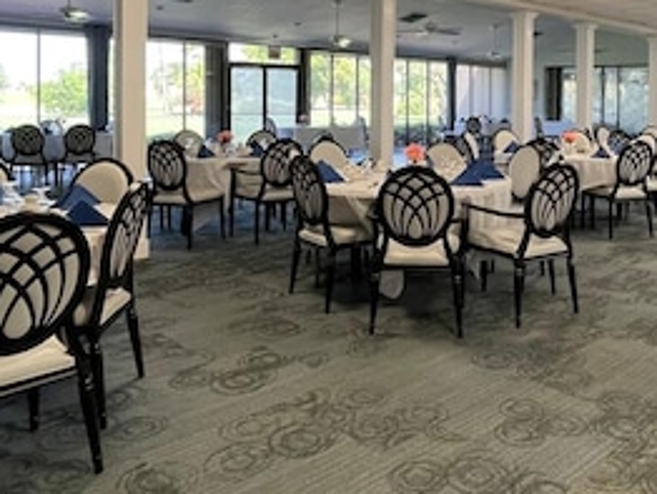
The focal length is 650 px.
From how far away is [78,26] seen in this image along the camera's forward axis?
43.9ft

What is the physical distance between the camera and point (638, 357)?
11.5 feet

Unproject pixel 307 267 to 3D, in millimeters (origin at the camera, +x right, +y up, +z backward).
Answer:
(-133, -116, -5674)

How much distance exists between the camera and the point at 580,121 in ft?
34.2

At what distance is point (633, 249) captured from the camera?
598 centimetres

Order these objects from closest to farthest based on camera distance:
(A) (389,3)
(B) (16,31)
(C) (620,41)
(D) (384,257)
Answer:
(D) (384,257) < (A) (389,3) < (B) (16,31) < (C) (620,41)

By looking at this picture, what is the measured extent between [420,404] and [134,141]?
12.7ft

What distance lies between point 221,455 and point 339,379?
774 mm

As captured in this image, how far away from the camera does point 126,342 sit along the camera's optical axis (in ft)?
13.5

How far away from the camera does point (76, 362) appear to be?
2724mm

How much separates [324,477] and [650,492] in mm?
1170

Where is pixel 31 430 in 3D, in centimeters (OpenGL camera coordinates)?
(-120, -71, -317)

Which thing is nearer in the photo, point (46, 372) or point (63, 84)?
point (46, 372)

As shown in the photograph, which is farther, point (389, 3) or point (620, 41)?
point (620, 41)

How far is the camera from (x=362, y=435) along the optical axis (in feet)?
9.53

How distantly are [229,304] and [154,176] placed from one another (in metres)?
2.66

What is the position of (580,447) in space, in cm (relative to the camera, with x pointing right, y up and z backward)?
(103, -78, -268)

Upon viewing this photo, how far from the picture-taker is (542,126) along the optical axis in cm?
1687

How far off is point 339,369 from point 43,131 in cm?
958

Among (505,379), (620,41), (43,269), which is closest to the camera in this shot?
(43,269)

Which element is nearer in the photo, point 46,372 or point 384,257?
point 46,372

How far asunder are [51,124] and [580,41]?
975 centimetres

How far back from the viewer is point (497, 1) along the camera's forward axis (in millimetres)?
8503
